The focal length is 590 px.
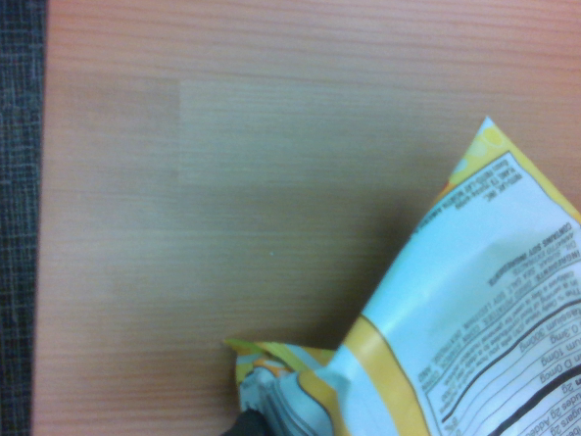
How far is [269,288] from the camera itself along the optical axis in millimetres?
175

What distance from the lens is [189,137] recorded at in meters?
0.173

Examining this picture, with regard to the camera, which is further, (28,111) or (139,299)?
(28,111)

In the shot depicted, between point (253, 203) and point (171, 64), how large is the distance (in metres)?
0.047

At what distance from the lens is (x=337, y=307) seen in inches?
7.01

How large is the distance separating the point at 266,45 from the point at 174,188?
51 mm

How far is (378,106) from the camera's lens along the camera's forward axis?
18.2 centimetres

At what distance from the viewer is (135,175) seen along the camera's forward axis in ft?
0.558

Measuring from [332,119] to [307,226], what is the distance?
0.034 meters

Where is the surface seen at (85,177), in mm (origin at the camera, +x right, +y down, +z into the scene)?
(-58, -11, 168)

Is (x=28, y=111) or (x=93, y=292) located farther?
(x=28, y=111)

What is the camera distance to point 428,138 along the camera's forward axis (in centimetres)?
18.5

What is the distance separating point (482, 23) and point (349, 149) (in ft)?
0.197

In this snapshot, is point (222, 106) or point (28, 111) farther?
point (28, 111)

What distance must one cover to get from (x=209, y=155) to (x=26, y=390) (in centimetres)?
56.7

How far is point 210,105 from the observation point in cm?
17.4

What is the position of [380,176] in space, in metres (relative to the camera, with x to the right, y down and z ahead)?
(0.028, -0.013, 0.182)

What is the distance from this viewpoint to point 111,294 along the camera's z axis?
0.168 m

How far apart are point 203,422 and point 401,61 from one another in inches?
4.84

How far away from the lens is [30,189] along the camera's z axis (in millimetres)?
651

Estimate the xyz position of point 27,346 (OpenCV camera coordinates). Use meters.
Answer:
(-0.279, 0.137, 0.640)
